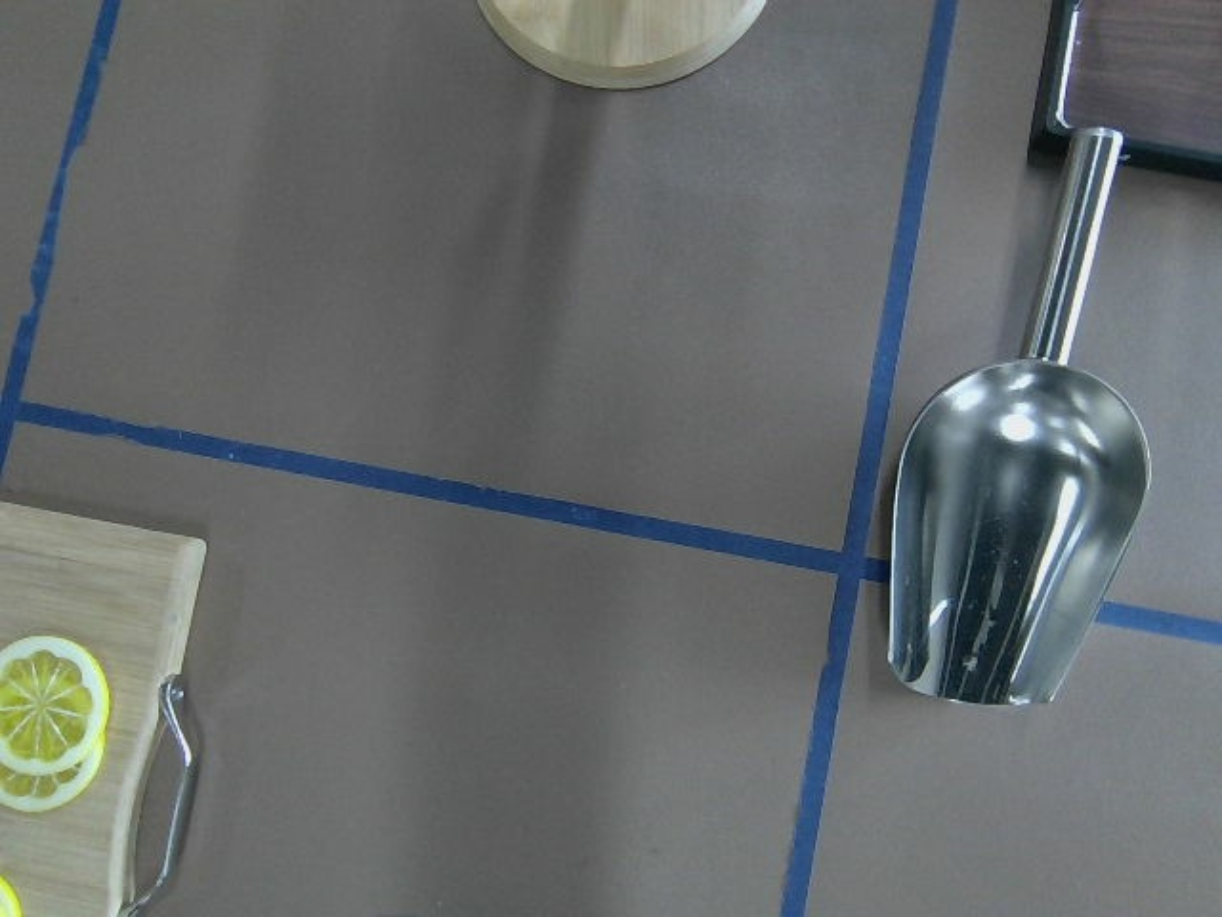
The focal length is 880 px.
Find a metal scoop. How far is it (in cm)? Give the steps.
Pixel: (1012, 545)
Opposite edges: (945, 385), (1150, 460)
Apparent size = √((1150 - 945)² + (460 - 385)²) = 218 px
True size ≈ 8.4 cm
Depth = focal length · true size / apparent size = 880 · 8.4 / 218 = 33.9 cm
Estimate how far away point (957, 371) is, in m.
0.40
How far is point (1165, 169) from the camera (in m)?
0.40
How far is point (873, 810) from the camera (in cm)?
38.4
